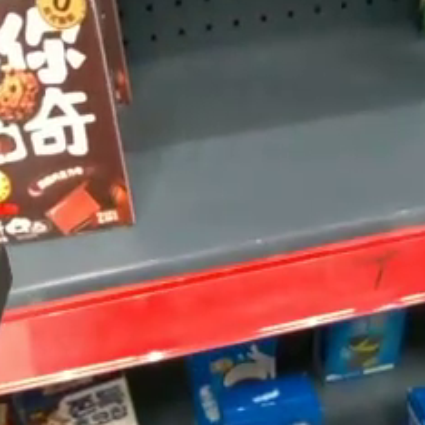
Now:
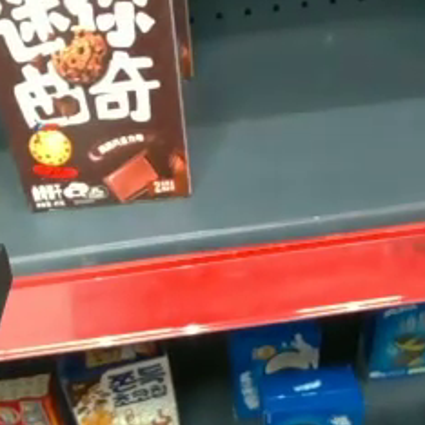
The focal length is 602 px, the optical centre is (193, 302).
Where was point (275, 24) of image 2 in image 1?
[208, 43]
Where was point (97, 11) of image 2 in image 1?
[26, 50]
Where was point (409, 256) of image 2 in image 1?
[351, 272]
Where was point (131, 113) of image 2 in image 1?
[68, 147]
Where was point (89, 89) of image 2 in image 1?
[24, 126]
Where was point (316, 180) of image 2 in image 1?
[258, 201]
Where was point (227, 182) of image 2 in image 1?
[171, 208]
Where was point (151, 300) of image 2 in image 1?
[102, 332]
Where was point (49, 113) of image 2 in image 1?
out of view
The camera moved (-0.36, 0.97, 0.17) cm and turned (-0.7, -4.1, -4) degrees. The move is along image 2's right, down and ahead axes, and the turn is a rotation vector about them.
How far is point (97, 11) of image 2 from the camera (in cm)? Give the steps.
In image 1: (26, 50)
Lens distortion: small
Corrected for the turn = (26, 50) rotated by (0.7, 4.1, 4) degrees = (89, 36)
Parallax in y = 36 - 11 = 25 px
Pixels from centre = 36 - 302 = -266 px
Depth = (focal length * move down - pixels from centre * move ahead) / parallax = (602 * 0.97 - (-266) * 0.17) / 25 = (583.94 - (-45.22)) / 25 = 629.16 / 25 = 25.2 cm
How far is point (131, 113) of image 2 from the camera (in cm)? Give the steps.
In image 1: (68, 147)
Lens distortion: small
Corrected for the turn = (68, 147) rotated by (0.7, 4.1, 4) degrees = (123, 134)
Parallax in y = 134 - 113 = 21 px
Pixels from centre = 134 - 302 = -168 px
Depth = (focal length * move down - pixels from centre * move ahead) / parallax = (602 * 0.97 - (-168) * 0.17) / 21 = (583.94 - (-28.56)) / 21 = 612.5 / 21 = 29.2 cm
